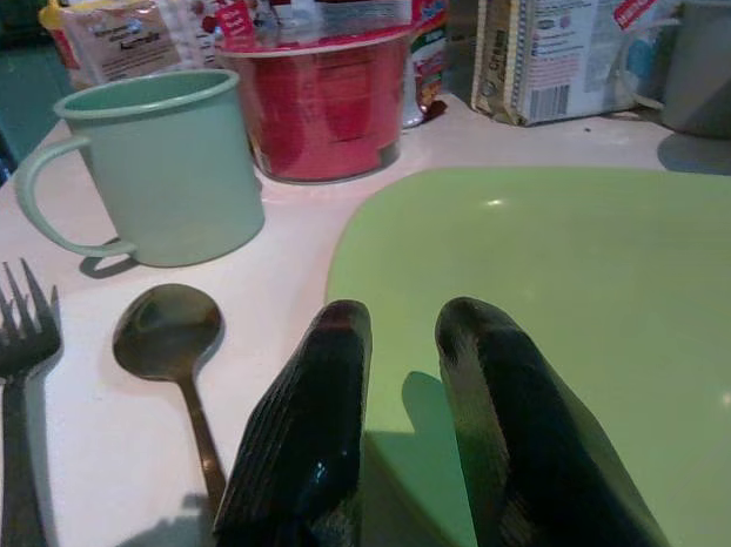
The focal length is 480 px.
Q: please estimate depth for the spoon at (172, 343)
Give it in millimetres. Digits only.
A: 189
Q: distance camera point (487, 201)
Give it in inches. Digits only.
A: 9.9
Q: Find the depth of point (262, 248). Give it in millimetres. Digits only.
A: 258
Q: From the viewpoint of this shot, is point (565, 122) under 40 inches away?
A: Yes
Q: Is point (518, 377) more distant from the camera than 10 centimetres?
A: No
